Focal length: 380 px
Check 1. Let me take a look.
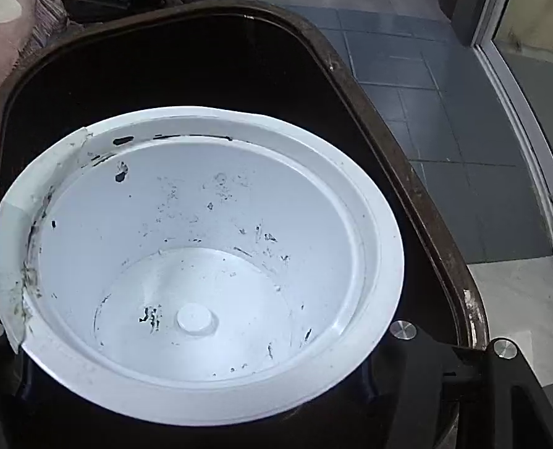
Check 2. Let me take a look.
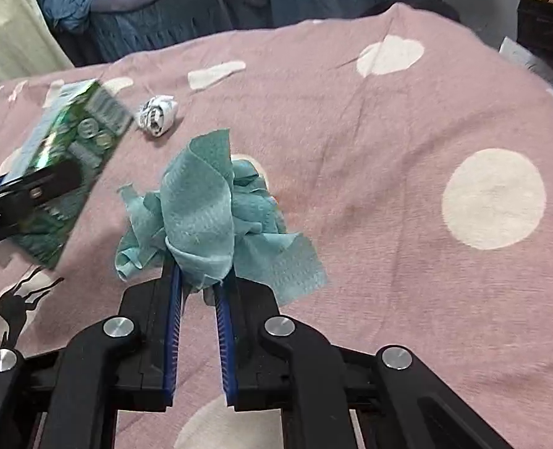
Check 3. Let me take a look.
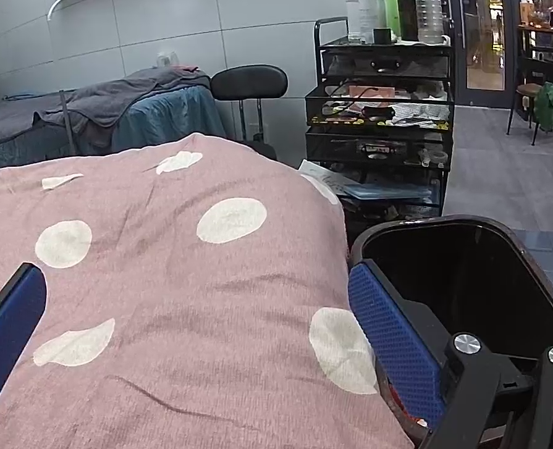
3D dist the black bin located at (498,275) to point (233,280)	336 millimeters.
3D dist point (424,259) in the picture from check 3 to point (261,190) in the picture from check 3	233 millimeters.
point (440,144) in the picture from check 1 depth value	1036 millimeters.
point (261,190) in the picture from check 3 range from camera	413 millimeters.
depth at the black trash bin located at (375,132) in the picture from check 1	180 millimeters.
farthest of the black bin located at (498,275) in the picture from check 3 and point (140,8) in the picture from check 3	Point (140,8) in the picture from check 3.
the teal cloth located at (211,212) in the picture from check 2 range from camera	111 millimeters.
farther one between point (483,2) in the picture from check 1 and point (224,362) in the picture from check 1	Point (483,2) in the picture from check 1.
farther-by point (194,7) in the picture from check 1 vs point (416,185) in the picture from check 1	59 millimeters.
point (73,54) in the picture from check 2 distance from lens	1617 millimeters.
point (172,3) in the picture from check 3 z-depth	1416 millimeters.
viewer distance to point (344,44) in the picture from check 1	1272 millimeters.
